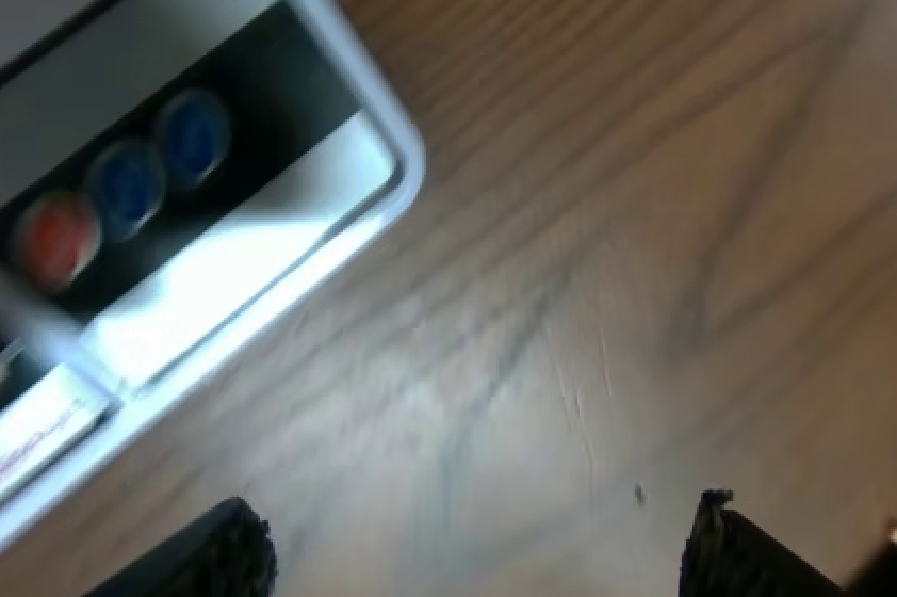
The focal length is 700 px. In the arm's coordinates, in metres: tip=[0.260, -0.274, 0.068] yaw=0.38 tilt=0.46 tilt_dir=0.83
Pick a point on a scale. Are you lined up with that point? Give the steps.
Scale: at (64, 248)
Going straight down, the gripper lands at: (349, 368)
Error right in the picture ≈ -0.052 m
Error up in the picture ≈ 0.035 m
Picture right, in the arm's axes = (cos(yaw), sin(yaw)) = (cos(0.38), sin(0.38)) = (0.929, 0.371)
Picture up, in the arm's axes = (-sin(yaw), cos(yaw)) = (-0.371, 0.929)
Move = error right × picture right + error up × picture up = -0.052 × (0.929, 0.371) + 0.035 × (-0.371, 0.929) = (-0.061, 0.013) m
Goal = tip + move = (0.260, -0.274) + (-0.061, 0.013) = (0.199, -0.261) m
Length of the move = √((-0.061)² + 0.013²) = 0.062 m
Lined up (within 0.02 m)? 0.062 ≥ 0.02, so no
